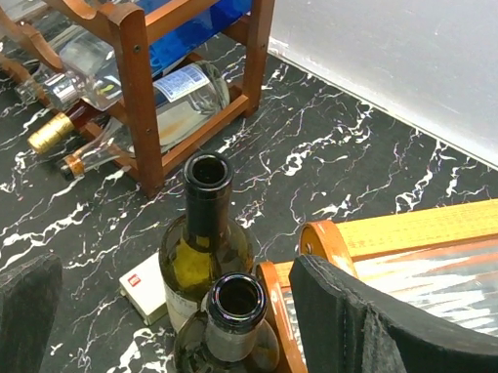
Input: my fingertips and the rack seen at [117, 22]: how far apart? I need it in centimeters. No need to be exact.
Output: About 28 cm.
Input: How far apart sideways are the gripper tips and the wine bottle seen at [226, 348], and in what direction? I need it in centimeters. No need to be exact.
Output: 2 cm to the right.
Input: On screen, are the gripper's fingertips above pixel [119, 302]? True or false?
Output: True.
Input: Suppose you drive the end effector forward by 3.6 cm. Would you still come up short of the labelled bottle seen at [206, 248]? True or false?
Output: True.
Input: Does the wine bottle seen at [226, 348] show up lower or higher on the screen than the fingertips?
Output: Lower.
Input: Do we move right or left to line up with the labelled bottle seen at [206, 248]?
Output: Right.
